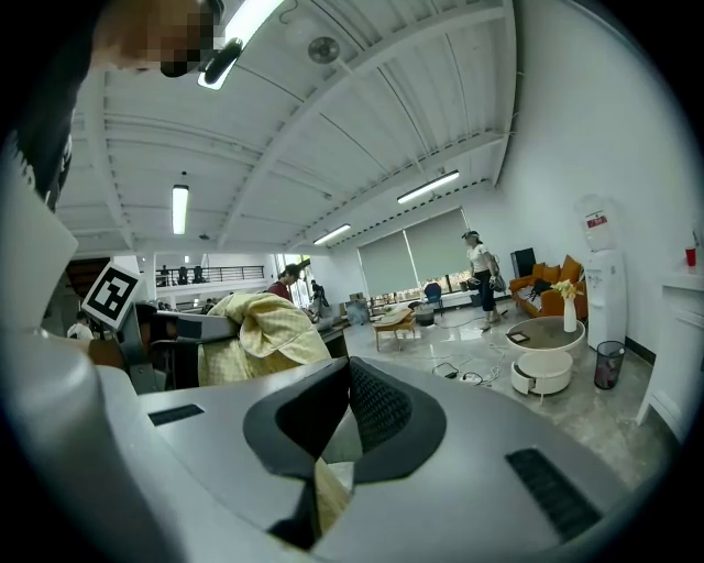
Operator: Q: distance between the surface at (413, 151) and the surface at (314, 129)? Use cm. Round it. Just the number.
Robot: 149
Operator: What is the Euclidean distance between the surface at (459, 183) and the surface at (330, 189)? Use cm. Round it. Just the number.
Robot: 294
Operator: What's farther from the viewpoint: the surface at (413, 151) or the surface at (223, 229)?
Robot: surface at (223, 229)
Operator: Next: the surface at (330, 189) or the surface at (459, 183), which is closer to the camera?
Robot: surface at (330, 189)
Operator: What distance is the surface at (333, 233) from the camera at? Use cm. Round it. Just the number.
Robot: 381
